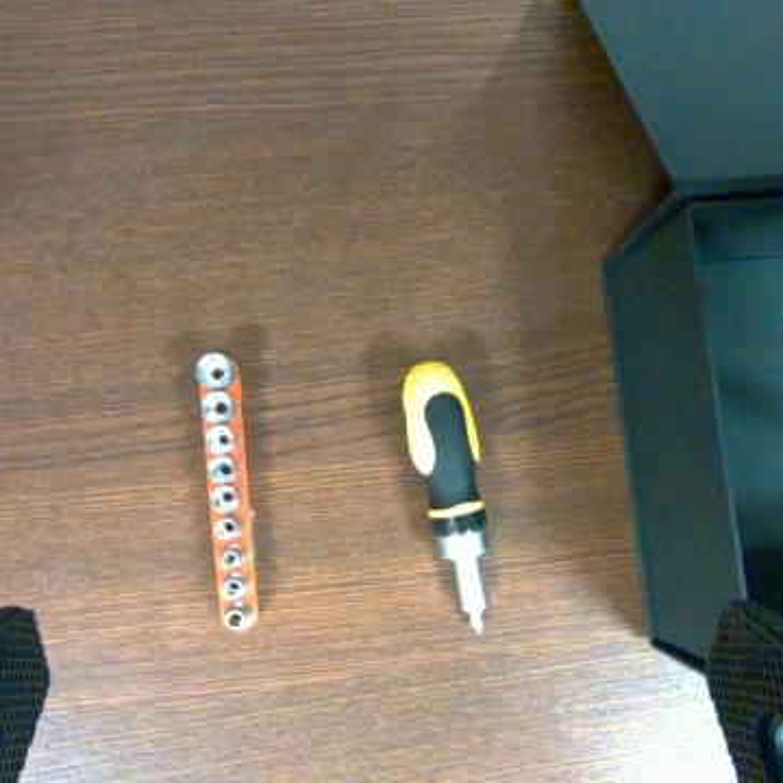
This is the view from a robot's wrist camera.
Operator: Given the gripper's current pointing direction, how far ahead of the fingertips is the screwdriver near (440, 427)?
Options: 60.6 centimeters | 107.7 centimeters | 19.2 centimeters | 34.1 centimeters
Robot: 19.2 centimeters
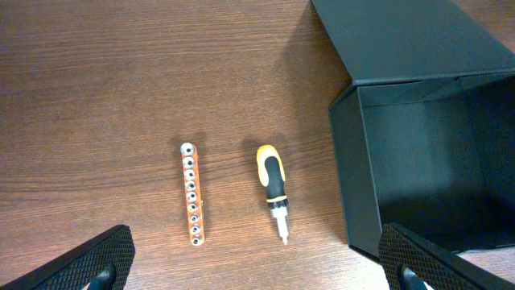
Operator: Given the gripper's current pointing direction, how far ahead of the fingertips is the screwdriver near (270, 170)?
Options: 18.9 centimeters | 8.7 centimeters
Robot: 18.9 centimeters
